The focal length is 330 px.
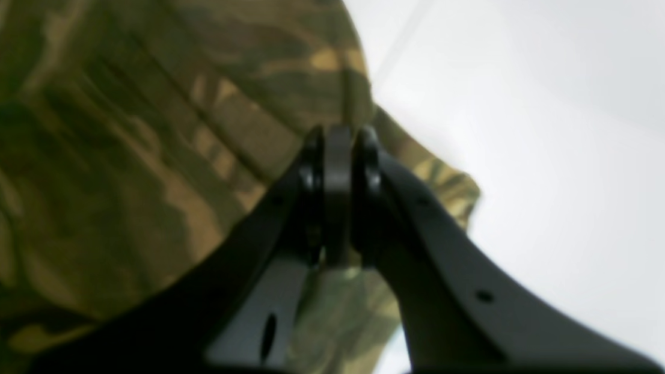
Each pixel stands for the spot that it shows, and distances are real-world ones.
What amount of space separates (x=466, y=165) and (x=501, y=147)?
24mm

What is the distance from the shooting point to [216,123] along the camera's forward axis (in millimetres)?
170

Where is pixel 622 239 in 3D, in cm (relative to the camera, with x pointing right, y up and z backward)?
(18.1, -3.3, -19.6)

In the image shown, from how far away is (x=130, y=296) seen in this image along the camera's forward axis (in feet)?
0.573

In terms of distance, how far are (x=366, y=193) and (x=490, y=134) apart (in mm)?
131

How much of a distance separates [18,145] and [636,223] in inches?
13.59

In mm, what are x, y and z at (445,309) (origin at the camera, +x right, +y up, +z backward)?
(21, -23, -60)

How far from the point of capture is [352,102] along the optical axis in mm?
169

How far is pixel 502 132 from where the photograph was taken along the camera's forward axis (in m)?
0.189

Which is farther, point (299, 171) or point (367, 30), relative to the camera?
point (367, 30)

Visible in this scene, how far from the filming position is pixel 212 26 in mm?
170

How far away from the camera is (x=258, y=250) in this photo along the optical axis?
0.228ft

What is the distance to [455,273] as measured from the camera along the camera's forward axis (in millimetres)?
61

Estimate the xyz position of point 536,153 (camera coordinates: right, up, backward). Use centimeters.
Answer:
(12.2, 2.0, -19.0)

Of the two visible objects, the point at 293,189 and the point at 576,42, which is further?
the point at 576,42

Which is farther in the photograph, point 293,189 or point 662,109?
point 662,109

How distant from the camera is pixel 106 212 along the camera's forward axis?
0.554 feet

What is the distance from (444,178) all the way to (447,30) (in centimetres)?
8.6

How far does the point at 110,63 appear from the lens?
166 mm

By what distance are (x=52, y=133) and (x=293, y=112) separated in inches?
4.59

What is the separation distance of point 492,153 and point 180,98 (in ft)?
0.571
